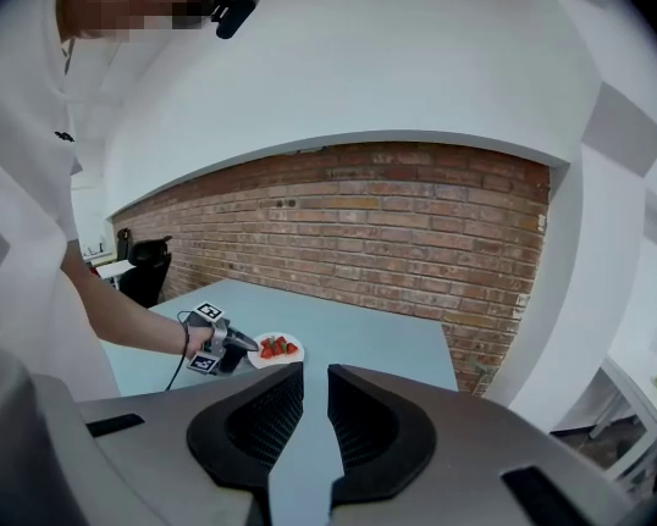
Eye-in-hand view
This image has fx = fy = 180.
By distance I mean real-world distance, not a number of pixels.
Measured point to point, the spot at (402,331) and the spot at (419,210) are 44.4 cm apart.
In terms of distance to the camera, between the spot at (354,198) and the spot at (282,204) the larger belongs to the spot at (282,204).
The straight-line distance between the spot at (346,255) and the spot at (282,204) is 38.4 cm.
The 3D distance between the spot at (354,198) and the spot at (246,363) comes to 68.2 cm.
Of the spot at (246,363) and the spot at (402,331), the lower depth value goes to the spot at (246,363).
From the lens, the spot at (371,266) is about 74.7 cm away.
The camera is separated from the spot at (419,210) by 64.0 cm.
The spot at (346,255) appears at a camera distance of 77.7 cm.
